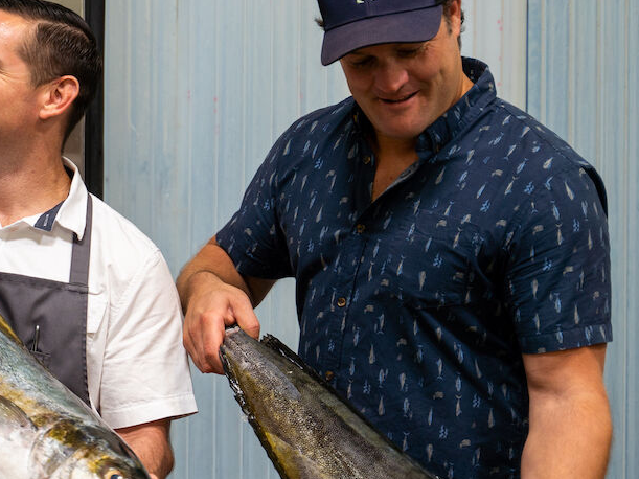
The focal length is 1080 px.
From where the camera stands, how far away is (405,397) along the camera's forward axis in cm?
155

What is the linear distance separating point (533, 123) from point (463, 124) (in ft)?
0.33

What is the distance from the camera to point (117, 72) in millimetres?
2434

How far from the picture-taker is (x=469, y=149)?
5.13ft

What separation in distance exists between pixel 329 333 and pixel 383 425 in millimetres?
152

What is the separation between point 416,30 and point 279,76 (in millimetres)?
1033

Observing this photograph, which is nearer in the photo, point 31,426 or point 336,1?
point 31,426

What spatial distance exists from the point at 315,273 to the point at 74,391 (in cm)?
41

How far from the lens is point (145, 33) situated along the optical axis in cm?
245

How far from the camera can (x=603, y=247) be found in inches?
60.0

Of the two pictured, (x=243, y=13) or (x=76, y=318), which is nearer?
(x=76, y=318)

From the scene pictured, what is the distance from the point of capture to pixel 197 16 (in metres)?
2.46

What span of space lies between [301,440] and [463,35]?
140cm

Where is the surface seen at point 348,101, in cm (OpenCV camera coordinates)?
(4, -22, 176)

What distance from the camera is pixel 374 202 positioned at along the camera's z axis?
1580 mm

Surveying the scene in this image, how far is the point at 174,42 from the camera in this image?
2.46 meters

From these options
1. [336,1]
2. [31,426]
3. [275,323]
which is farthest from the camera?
[275,323]

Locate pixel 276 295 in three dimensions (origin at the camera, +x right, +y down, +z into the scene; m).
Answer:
(-0.10, 0.13, 2.45)

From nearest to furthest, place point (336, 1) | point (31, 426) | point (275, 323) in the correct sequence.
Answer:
point (31, 426)
point (336, 1)
point (275, 323)

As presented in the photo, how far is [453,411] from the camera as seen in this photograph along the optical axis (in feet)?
5.07

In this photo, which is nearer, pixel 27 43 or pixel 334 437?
pixel 334 437

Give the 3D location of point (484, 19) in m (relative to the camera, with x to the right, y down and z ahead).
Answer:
(0.36, -0.49, 2.54)

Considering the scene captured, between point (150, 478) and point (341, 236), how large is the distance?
0.50 m
